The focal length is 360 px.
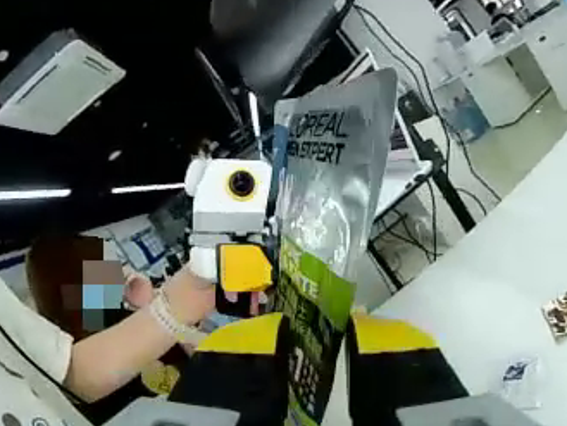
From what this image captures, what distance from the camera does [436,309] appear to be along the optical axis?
1.532 ft

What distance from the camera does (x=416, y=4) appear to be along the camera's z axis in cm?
383.2

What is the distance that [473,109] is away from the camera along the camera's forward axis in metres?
3.436

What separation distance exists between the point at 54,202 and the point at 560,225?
17.976ft

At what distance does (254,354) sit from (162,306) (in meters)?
0.310

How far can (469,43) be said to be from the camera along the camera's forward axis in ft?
9.935

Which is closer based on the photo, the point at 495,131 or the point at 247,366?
the point at 247,366

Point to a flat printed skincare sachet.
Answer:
(324,240)

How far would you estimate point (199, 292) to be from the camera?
0.341 meters

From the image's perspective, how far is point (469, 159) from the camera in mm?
3135

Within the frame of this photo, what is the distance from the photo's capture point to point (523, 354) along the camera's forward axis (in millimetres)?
284

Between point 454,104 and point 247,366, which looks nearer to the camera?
point 247,366

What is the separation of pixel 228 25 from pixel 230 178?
2.475 ft

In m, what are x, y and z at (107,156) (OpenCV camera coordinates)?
(-2.401, -0.688, 4.504)

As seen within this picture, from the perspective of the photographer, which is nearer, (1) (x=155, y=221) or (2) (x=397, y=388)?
(2) (x=397, y=388)

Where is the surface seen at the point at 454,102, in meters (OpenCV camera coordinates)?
(1.928, -1.210, 3.655)

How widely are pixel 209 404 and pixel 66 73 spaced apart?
290.0 cm

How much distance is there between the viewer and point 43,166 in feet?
12.123
